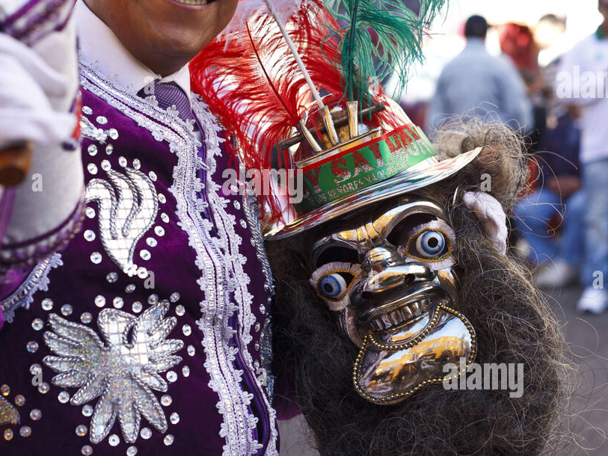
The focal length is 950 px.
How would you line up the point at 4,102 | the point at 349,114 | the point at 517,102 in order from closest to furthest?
the point at 4,102
the point at 349,114
the point at 517,102

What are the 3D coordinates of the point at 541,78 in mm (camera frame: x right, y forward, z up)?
(2191, 8888, 1382)

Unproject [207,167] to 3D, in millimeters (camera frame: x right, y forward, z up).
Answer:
(-185, 1817, 116)

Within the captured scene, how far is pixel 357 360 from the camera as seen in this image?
1.86m

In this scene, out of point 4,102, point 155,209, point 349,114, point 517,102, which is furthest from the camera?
point 517,102

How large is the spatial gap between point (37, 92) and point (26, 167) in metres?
0.09

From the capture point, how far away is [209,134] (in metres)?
1.87

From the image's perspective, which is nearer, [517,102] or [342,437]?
[342,437]

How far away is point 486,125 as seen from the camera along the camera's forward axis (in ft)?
7.06

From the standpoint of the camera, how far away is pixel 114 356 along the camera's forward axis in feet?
5.03

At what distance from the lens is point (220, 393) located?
1635mm

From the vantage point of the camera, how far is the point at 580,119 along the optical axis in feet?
22.3

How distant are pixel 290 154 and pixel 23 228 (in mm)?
883

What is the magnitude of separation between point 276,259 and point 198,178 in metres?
0.30

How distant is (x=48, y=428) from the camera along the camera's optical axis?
1478 mm

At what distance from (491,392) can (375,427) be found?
24cm

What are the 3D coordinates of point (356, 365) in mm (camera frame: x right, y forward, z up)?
(102, 1865, -268)

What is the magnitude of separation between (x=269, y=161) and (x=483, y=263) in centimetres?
50

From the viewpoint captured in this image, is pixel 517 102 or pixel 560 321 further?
pixel 517 102

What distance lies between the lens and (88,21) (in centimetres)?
173

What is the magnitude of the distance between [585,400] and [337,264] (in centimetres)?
69

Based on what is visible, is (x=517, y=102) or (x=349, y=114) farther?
(x=517, y=102)

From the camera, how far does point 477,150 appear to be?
76.9 inches
